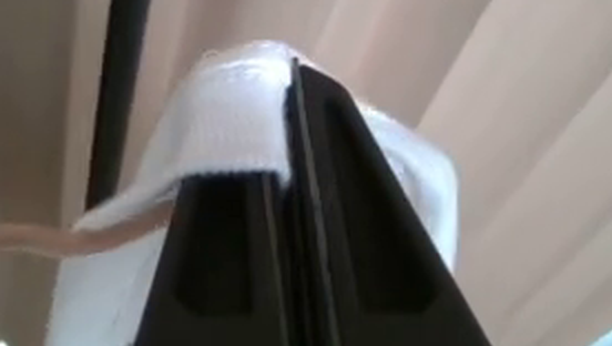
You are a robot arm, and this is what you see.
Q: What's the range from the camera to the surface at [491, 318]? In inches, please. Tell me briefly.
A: Roughly 52.2 inches from the viewpoint.
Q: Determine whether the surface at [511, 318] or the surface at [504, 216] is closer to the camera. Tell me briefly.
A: Looks like the surface at [504, 216].
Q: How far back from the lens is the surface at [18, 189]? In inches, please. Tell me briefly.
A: It's roughly 34.5 inches from the lens.
